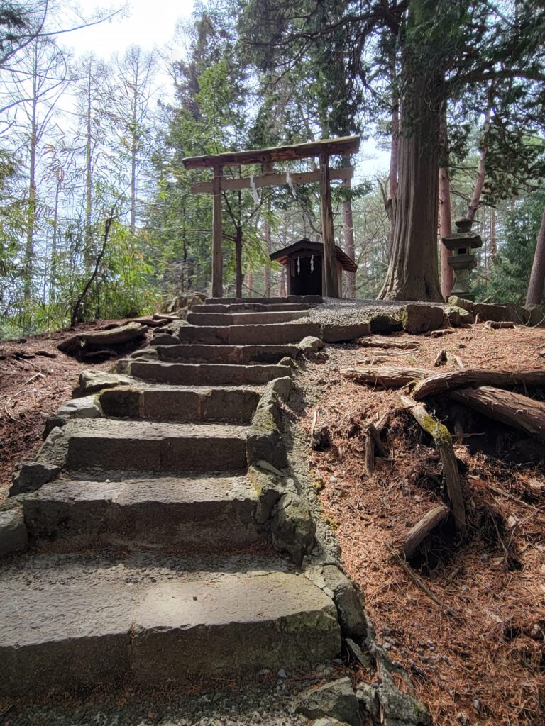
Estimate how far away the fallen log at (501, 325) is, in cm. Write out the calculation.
Opposite edges: (483, 325), (515, 326)
True size ≈ 36.2 cm
Size in pixels = √((515 - 483)² + (326 - 325)²) = 32 px
Focal length ≈ 400 px
Distance = focal length · true size / size in pixels = 400 · 36.2 / 32 = 452.5 cm
